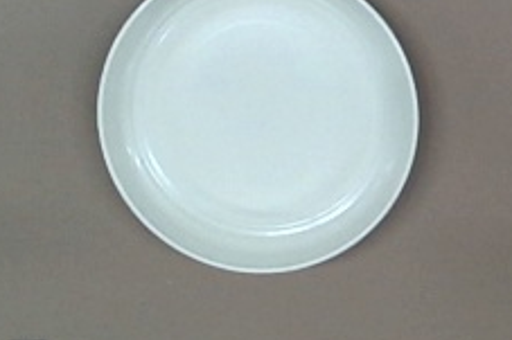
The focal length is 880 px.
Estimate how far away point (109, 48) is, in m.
0.561
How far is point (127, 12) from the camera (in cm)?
55.7
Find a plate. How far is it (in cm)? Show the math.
Location: (258, 115)
Edges: (144, 2), (370, 228)
Span in the image = sqrt((370 - 144)**2 + (228 - 2)**2) = 320 px
Physical span ~ 20.0 cm
Distance = focal length * physical span / span in the image = 880 * 20.0 / 320 = 55.0 cm
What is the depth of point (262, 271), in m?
0.559
